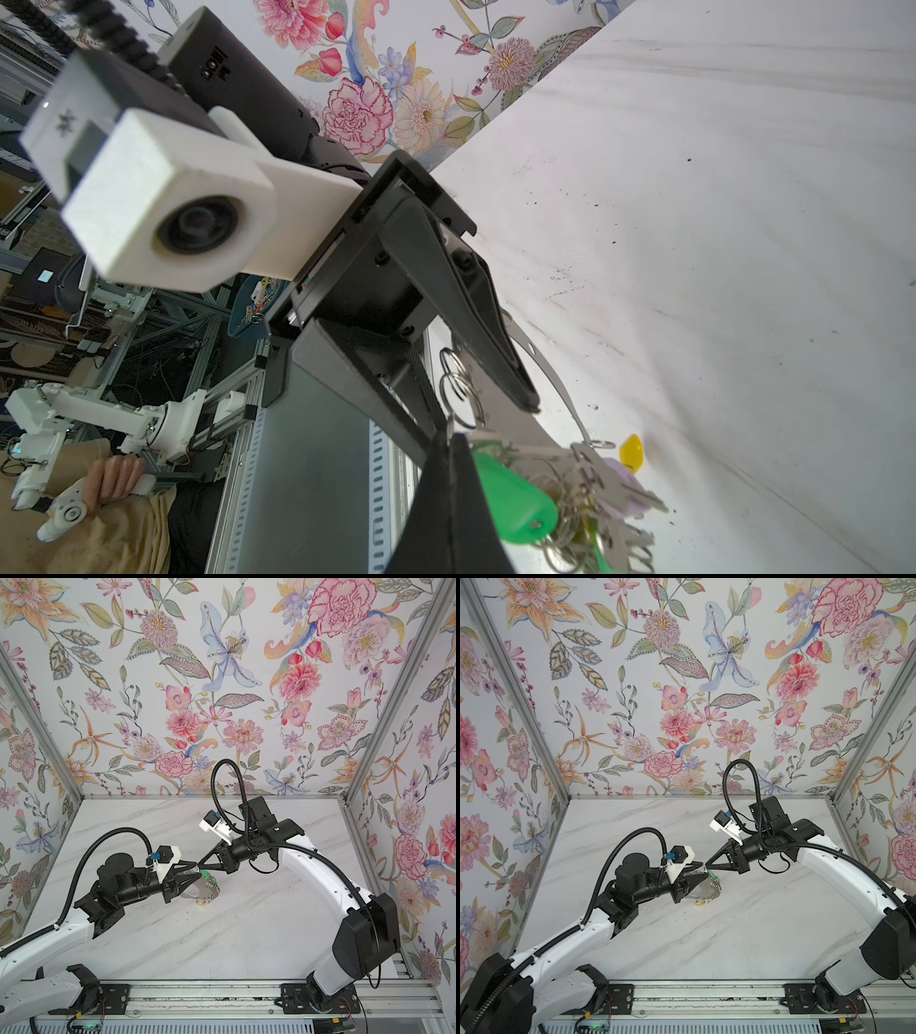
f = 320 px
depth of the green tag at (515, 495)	118 millimeters
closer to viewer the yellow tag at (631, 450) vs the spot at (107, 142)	the spot at (107, 142)
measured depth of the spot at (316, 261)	145 millimeters
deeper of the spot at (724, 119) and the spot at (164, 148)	the spot at (724, 119)
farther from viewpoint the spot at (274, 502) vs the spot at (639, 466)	the spot at (274, 502)
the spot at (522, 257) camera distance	438 millimeters
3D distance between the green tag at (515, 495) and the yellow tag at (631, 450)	218 millimeters
